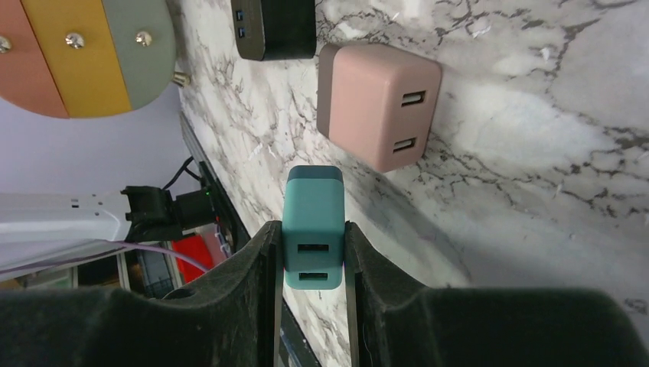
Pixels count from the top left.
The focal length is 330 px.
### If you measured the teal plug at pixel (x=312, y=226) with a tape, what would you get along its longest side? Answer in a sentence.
The maximum extent of the teal plug at pixel (x=312, y=226) is roughly 5.5 cm.

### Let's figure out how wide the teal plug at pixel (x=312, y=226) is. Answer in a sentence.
Measured across, the teal plug at pixel (x=312, y=226) comes to 2.5 cm.

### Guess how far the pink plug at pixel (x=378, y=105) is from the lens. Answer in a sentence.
Seen from the camera, the pink plug at pixel (x=378, y=105) lies at a depth of 11.5 cm.

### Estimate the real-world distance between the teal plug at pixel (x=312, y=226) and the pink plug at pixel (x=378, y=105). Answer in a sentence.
The distance separating the teal plug at pixel (x=312, y=226) and the pink plug at pixel (x=378, y=105) is roughly 5.2 cm.

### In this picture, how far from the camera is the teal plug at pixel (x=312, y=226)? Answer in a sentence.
The estimated depth of the teal plug at pixel (x=312, y=226) from the camera is 13.1 cm.

